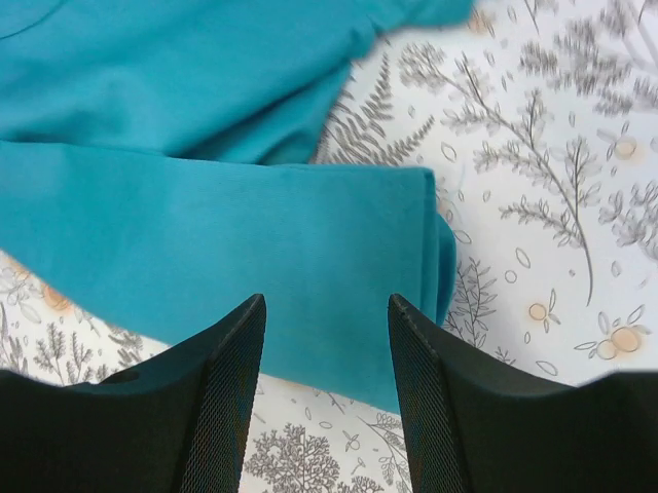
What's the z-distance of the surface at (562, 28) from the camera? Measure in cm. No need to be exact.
20 cm or so.

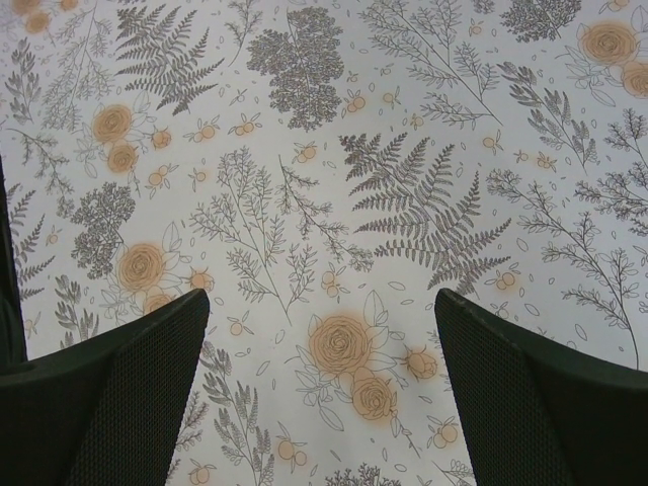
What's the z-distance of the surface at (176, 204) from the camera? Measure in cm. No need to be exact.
33 cm or so.

